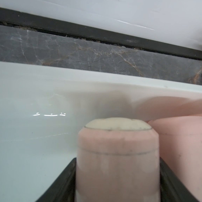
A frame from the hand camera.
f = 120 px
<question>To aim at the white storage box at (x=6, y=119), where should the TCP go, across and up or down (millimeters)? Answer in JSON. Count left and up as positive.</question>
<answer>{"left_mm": 113, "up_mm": 15}</answer>
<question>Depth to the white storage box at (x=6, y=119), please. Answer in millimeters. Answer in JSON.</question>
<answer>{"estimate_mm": 119}</answer>
